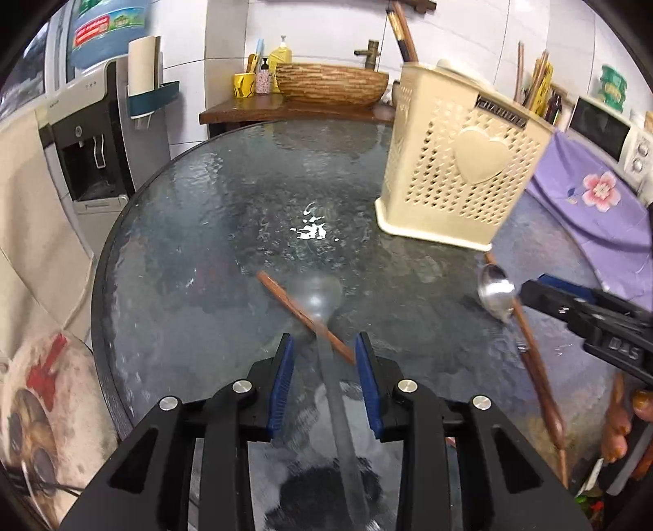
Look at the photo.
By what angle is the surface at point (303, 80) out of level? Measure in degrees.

79 deg

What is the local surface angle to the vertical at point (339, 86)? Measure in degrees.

13 deg

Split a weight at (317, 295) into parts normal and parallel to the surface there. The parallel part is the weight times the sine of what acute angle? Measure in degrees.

1 deg

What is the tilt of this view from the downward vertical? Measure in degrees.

44 deg

